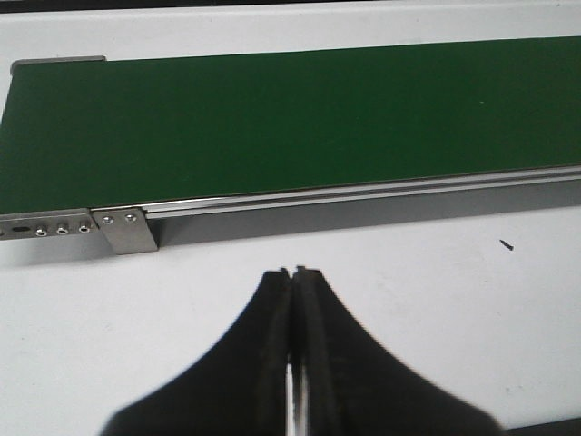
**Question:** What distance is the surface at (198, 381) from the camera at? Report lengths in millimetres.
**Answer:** 67mm

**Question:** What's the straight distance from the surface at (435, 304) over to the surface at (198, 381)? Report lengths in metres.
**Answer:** 0.324m

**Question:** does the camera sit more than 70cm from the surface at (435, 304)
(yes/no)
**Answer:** no

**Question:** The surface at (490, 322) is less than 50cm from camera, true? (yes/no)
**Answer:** yes

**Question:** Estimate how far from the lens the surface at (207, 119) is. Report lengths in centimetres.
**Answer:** 36.1cm

